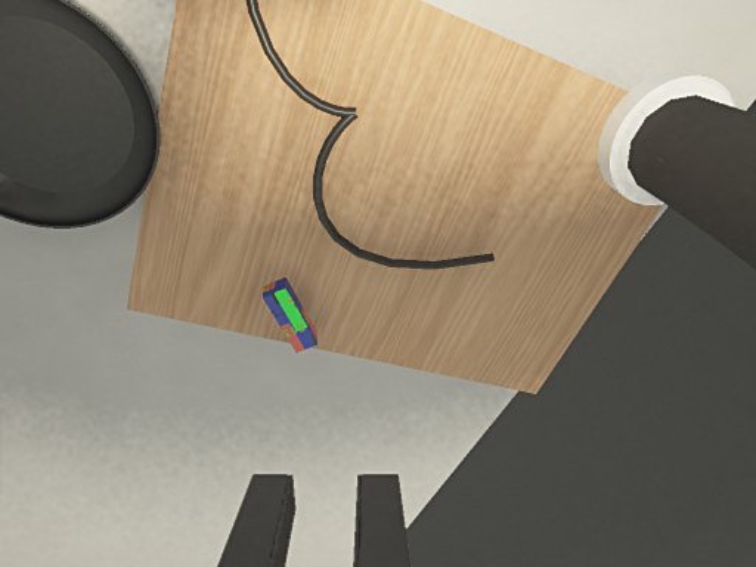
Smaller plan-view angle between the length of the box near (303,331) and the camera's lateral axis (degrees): 70
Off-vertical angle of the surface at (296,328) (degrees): 89
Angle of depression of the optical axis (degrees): 57
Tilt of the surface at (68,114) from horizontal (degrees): 0
